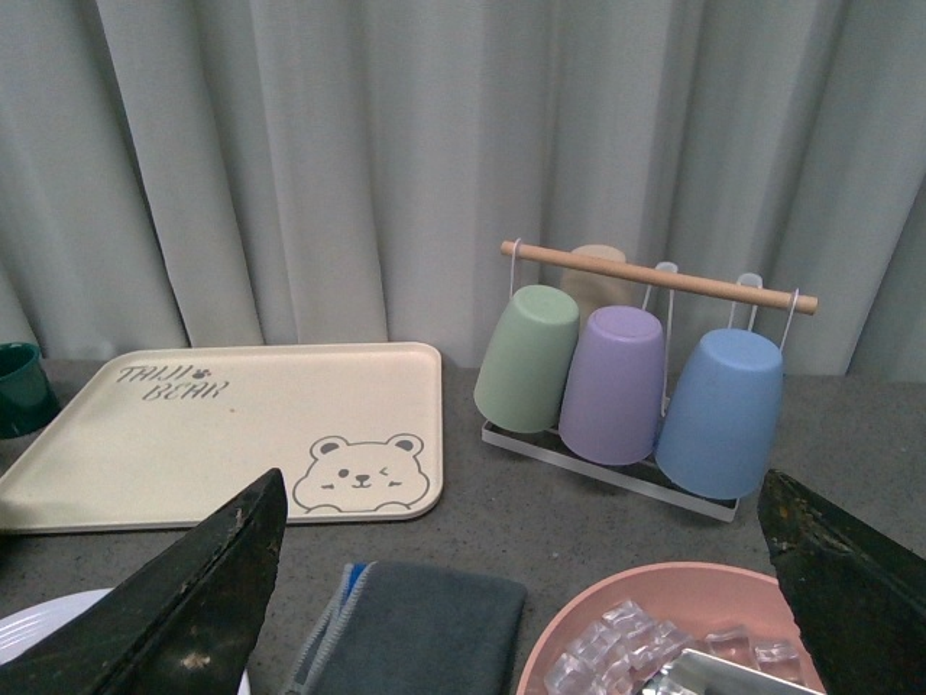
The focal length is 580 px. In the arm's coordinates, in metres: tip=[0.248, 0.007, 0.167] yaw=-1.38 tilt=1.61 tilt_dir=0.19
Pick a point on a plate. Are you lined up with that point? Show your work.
Plate: pixel (25, 620)
Spot straight below the gripper: below the picture
Gap right in the picture ≈ -0.287 m
Gap up in the picture ≈ 0.156 m
Picture right, in the arm's axes = (cos(yaw), sin(yaw)) = (cos(-1.38), sin(-1.38)) = (0.190, -0.982)
Picture up, in the arm's axes = (-sin(yaw), cos(yaw)) = (0.982, 0.190)
Move = gap right × picture right + gap up × picture up = -0.287 × (0.190, -0.982) + 0.156 × (0.982, 0.190) = (0.099, 0.311) m
Target = tip + move = (0.248, 0.007) + (0.099, 0.311) = (0.347, 0.318) m
Length of the move = √(0.099² + 0.311²) = 0.326 m
Lined up (within 0.02 m)? 0.326 ≥ 0.02, so no
